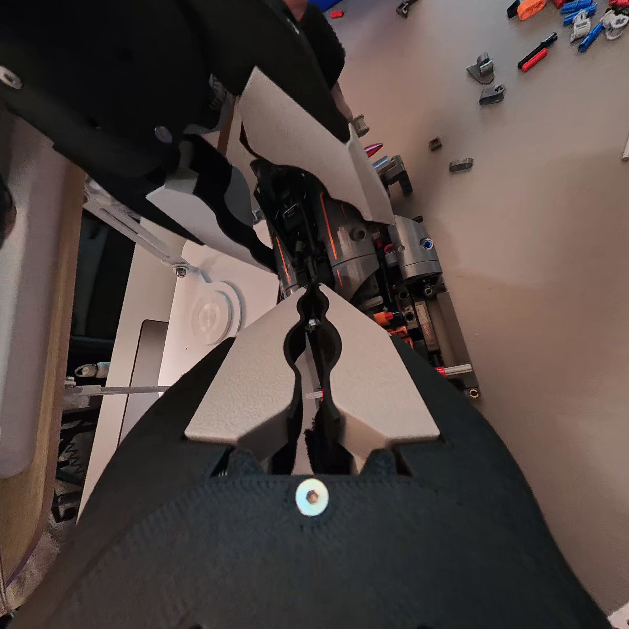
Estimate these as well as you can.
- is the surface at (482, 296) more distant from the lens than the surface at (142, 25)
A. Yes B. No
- A
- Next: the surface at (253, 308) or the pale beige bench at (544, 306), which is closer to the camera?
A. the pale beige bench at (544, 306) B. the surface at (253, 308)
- A
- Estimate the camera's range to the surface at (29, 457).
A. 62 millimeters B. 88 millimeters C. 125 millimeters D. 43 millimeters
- C
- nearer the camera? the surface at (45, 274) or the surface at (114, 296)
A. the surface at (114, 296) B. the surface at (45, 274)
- B
